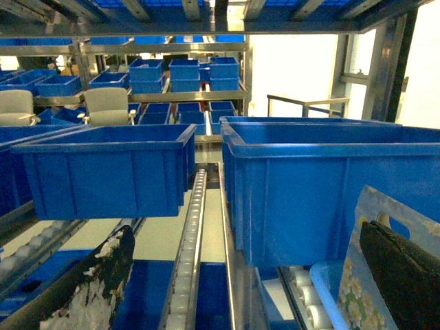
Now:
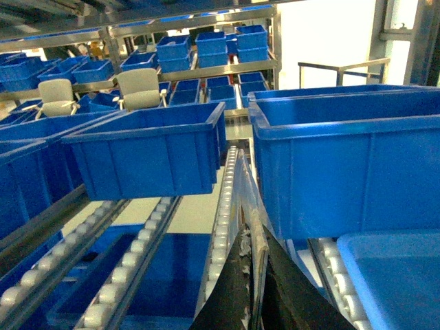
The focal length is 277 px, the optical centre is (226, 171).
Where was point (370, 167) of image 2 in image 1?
[344, 192]
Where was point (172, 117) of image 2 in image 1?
[140, 134]
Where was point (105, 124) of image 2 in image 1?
[65, 136]
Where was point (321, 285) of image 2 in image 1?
[292, 318]
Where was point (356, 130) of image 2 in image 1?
[332, 153]
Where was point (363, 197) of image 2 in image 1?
[336, 223]
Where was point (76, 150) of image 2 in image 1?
[27, 162]
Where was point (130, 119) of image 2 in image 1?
[94, 133]
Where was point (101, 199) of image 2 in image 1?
[52, 218]
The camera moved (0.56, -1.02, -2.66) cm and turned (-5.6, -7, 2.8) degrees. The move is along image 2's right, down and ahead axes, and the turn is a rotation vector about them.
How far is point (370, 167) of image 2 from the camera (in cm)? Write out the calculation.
Same point in image 1: (344, 192)
Lens distortion: small
Without the rotation = (344, 192) rotated by (5.6, 7, -2.8) degrees = (386, 158)
Shift in x = 386 - 370 = 16 px
Pixels from centre = 386 - 226 = 160 px
Depth = (focal length × move right - pixels from centre × move ahead) / shift = (277 × 0.56 - 160 × (-2.66)) / 16 = (155.12 - (-425.6)) / 16 = 580.72 / 16 = 36.3 cm
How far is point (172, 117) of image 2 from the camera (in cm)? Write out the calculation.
Same point in image 1: (140, 134)
Lens distortion: small
Without the rotation = (140, 134) rotated by (5.6, 7, -2.8) degrees = (172, 111)
Shift in y = 111 - 117 = -6 px, too small to triangulate
Depth by eye ≈ 100.4 cm
